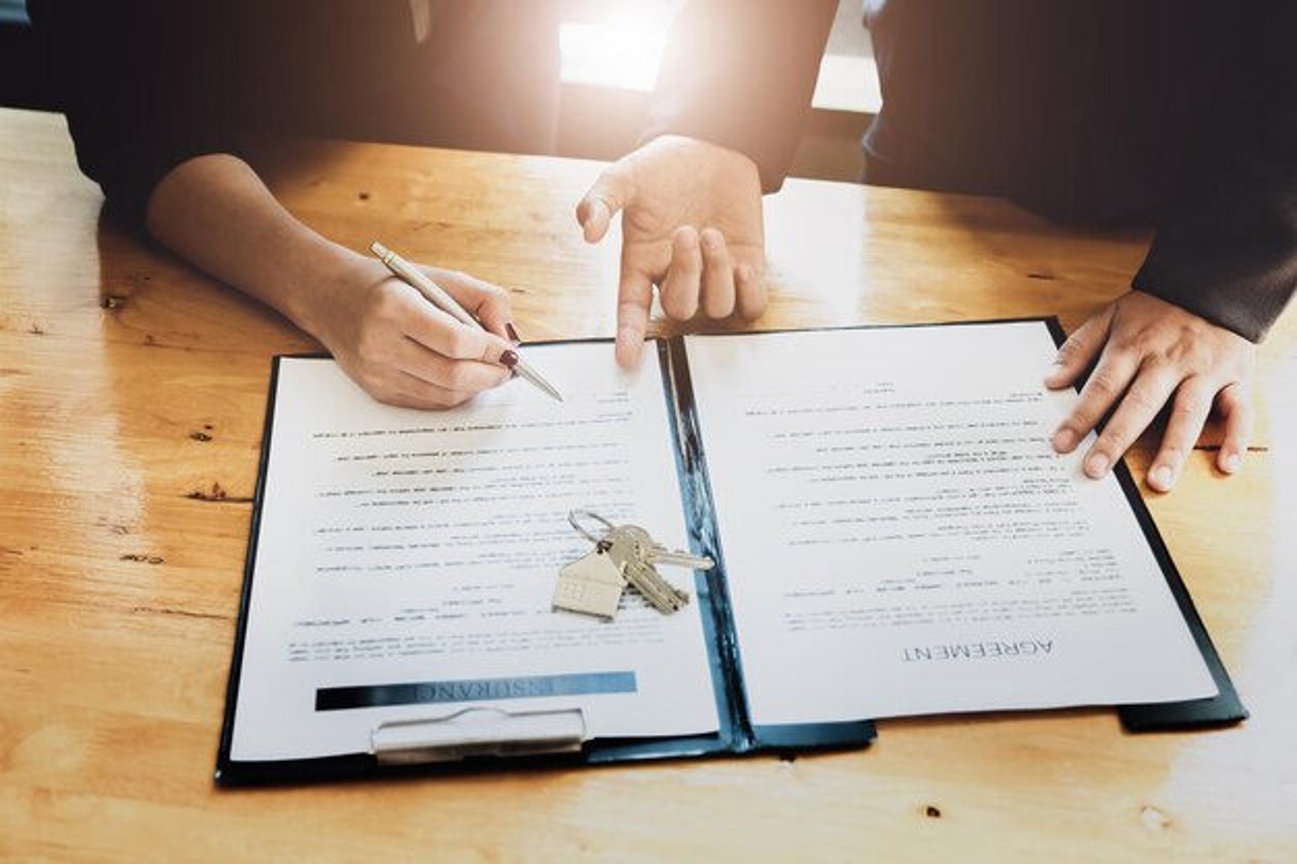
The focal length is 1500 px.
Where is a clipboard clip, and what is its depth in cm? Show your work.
Location: (477, 736)
Edge pixels: (369, 744), (585, 728)
Apparent span = √((585 - 369)² + (744 - 728)²) = 217 px
Physical span ≈ 9.5 cm
Depth = focal length × physical span / apparent span = 1500 × 9.5 / 217 = 65.7 cm
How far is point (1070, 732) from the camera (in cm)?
68.4
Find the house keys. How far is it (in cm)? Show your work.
Location: (620, 570)
Edge pixels: (560, 570), (713, 562)
Apparent span = √((713 - 560)² + (570 - 562)²) = 153 px
Physical span ≈ 7.3 cm
Depth = focal length × physical span / apparent span = 1500 × 7.3 / 153 = 71.6 cm
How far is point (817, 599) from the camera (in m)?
0.722
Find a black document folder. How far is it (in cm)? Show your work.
Location: (564, 726)
Edge pixels: (233, 676), (1194, 610)
Apparent span = √((1194 - 233)² + (676 - 610)²) = 963 px
Physical span ≈ 43.5 cm
Depth = focal length × physical span / apparent span = 1500 × 43.5 / 963 = 67.8 cm
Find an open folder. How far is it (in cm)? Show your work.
Location: (732, 469)
Edge pixels: (251, 585), (1155, 535)
Apparent span = √((1155 - 251)² + (585 - 535)²) = 905 px
Physical span ≈ 44.3 cm
Depth = focal length × physical span / apparent span = 1500 × 44.3 / 905 = 73.4 cm
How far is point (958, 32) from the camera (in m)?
1.015
